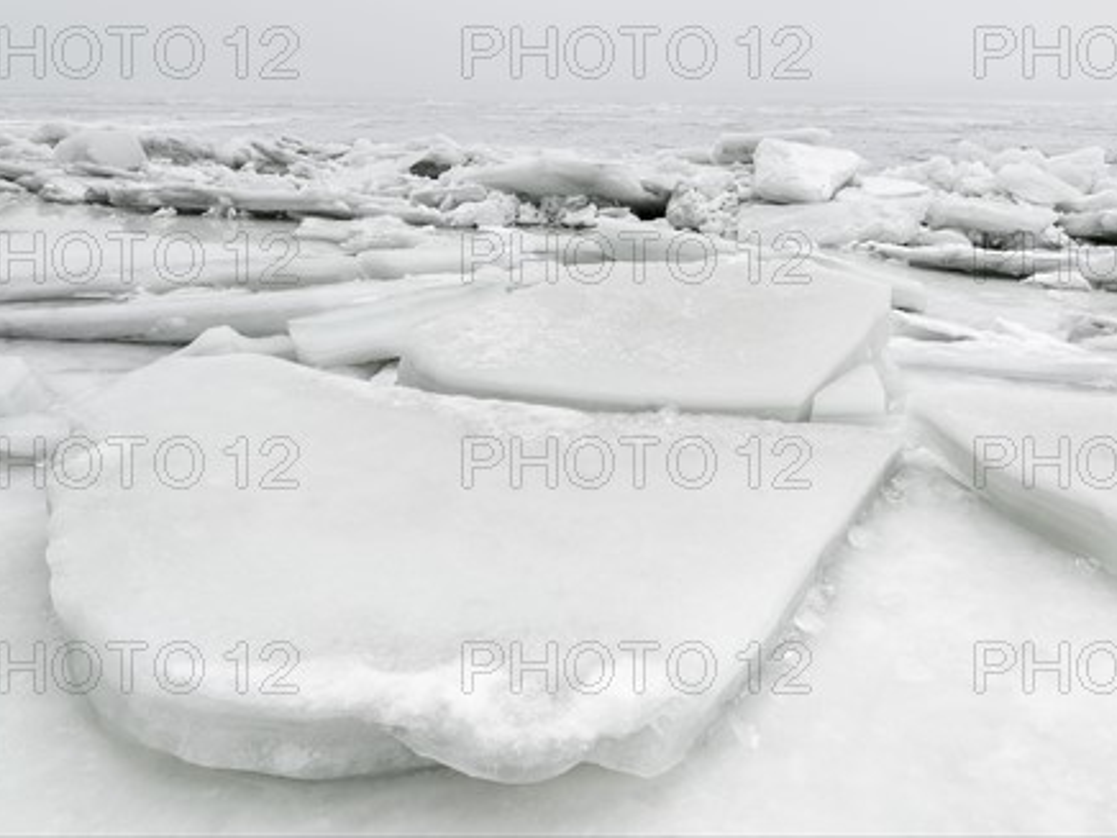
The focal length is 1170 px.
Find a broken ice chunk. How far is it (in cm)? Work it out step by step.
Pixel: (439, 572)
Opposite edges: (55, 572), (815, 572)
Size in the image = 815 - 55 = 760 px
True size ≈ 130.0 cm
Depth = focal length × true size / size in the image = 1170 × 130.0 / 760 = 200.1 cm
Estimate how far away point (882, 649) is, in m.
2.065
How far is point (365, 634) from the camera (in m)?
1.804
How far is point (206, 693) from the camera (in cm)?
167.2
